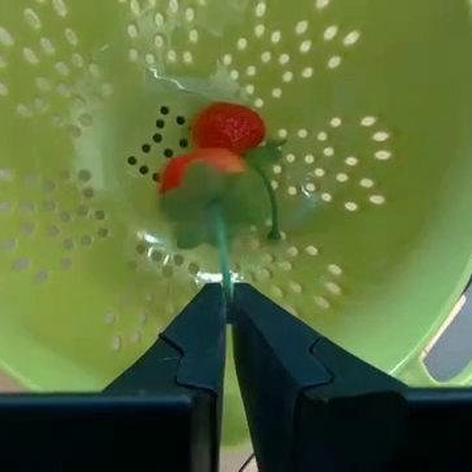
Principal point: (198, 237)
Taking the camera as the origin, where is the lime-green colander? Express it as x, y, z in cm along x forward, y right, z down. (12.8, -4.5, -4.1)
